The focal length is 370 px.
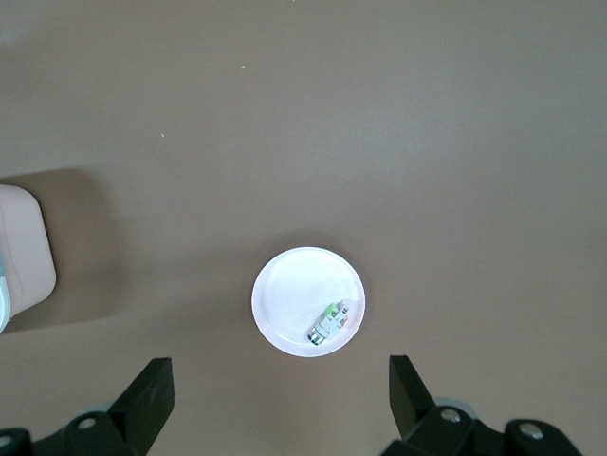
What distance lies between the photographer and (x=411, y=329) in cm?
61.4

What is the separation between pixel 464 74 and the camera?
564mm

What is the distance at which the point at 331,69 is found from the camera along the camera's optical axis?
56.8 cm

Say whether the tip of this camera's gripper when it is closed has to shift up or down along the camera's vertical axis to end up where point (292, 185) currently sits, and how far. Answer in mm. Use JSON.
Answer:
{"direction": "up", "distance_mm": 130}

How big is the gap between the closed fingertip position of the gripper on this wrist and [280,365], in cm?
49.5

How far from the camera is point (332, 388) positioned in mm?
629

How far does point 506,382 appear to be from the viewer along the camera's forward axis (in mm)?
621

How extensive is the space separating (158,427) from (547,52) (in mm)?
690

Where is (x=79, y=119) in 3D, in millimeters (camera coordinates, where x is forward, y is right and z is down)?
(586, -365, -177)

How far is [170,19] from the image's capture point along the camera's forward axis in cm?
56.5

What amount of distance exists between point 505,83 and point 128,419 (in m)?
0.646

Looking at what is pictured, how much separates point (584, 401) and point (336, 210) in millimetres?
537

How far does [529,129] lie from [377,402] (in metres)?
0.512

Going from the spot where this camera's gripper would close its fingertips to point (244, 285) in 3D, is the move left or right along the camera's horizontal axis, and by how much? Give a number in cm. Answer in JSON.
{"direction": "left", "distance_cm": 9.2}

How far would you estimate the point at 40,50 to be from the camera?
575 mm

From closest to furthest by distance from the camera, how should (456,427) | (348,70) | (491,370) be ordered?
(456,427) → (348,70) → (491,370)

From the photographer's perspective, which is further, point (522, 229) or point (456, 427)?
point (522, 229)

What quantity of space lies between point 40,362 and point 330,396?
51.0 cm

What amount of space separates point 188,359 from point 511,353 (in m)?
0.551

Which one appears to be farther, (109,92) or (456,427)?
(109,92)

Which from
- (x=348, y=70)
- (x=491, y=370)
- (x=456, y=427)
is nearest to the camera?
(x=456, y=427)

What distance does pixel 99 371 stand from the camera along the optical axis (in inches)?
25.00

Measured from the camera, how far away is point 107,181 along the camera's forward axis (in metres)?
0.597

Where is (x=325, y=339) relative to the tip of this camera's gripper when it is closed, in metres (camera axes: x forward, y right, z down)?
(0.436, 0.043, 0.120)

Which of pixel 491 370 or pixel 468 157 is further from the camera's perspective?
pixel 491 370

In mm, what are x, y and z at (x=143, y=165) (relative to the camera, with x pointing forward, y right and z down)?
(592, -263, -103)

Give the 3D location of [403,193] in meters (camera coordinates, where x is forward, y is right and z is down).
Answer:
(0.588, 0.156, -0.058)
